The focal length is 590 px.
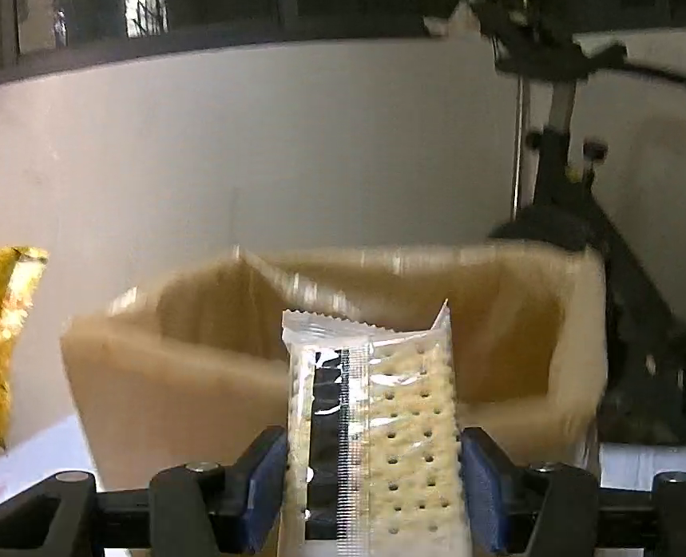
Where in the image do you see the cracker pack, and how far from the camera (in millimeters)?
(376, 452), 128 millimeters

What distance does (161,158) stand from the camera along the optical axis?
123.0 centimetres

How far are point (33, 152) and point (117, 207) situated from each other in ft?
0.734

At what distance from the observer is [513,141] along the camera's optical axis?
5.314 ft

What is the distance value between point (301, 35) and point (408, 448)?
1445mm

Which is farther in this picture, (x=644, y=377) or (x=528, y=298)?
(x=644, y=377)

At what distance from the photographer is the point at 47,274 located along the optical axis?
116.6cm

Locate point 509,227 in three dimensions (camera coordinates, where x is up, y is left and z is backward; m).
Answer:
(0.125, -0.397, -1.388)

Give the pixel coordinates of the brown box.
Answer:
(189, 404)

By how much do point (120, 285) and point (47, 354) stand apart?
228 millimetres

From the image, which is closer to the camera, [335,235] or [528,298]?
[528,298]

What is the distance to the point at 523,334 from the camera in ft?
1.348

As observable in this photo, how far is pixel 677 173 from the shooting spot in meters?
1.217

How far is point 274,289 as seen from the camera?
478 millimetres

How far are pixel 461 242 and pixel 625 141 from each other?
52.0 centimetres

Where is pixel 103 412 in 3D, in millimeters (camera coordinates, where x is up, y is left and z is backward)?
(-79, 144, -331)

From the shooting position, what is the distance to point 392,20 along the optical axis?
1521 mm

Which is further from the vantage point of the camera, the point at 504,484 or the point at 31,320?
the point at 31,320

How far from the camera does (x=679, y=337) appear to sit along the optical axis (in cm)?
86.1
